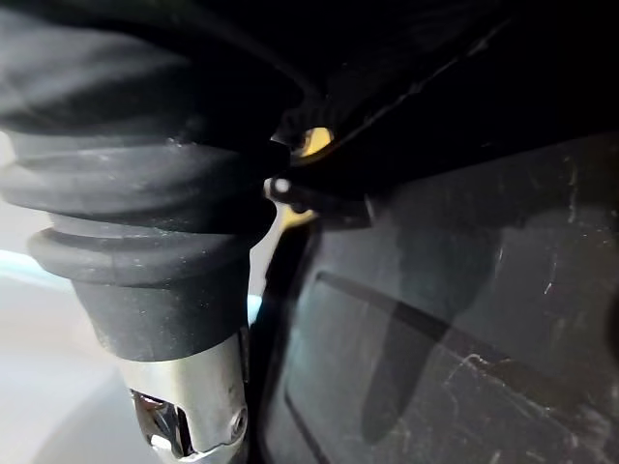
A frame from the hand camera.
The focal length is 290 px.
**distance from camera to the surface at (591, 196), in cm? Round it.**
Roughly 6 cm

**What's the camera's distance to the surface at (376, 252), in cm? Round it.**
Roughly 10 cm

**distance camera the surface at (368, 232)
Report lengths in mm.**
Roughly 107 mm

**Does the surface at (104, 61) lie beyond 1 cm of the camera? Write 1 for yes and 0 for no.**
1

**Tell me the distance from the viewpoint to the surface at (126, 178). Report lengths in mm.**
Roughly 51 mm

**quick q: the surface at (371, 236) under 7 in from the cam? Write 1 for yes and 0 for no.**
1

